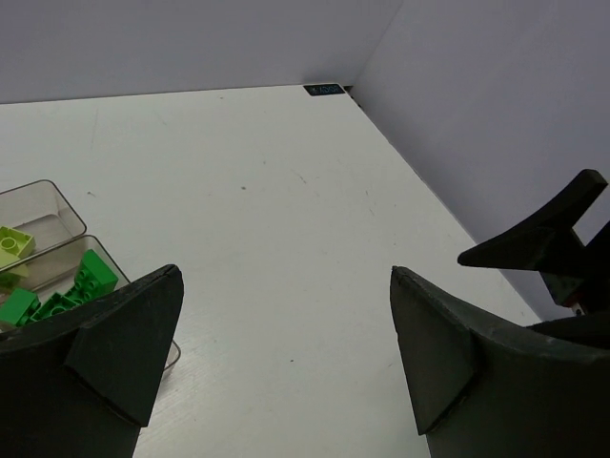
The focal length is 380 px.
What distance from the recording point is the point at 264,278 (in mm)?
497

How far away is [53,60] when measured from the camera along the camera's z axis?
473 mm

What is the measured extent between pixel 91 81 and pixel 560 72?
0.73 metres

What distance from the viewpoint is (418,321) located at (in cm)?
11.2

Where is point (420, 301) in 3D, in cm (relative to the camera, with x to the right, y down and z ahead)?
(3.6, 2.0, 11.0)

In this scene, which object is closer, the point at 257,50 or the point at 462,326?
the point at 462,326

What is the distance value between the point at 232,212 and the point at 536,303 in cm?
61.3

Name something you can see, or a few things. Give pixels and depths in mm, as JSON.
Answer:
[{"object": "lime lego", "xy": [15, 242], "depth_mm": 375}]

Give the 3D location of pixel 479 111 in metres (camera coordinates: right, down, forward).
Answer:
(0.351, -0.233, 0.715)

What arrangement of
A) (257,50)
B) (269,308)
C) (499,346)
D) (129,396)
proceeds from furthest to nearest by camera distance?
(257,50) → (269,308) → (129,396) → (499,346)

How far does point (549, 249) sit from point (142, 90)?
584 millimetres

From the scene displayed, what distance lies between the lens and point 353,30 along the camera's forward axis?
0.75 metres

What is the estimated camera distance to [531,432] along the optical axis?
6.2cm

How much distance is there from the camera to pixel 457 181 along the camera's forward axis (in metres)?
0.79

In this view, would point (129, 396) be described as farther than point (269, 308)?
No

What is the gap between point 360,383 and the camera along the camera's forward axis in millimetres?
468

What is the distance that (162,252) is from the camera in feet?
1.51

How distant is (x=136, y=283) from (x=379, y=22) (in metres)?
0.83
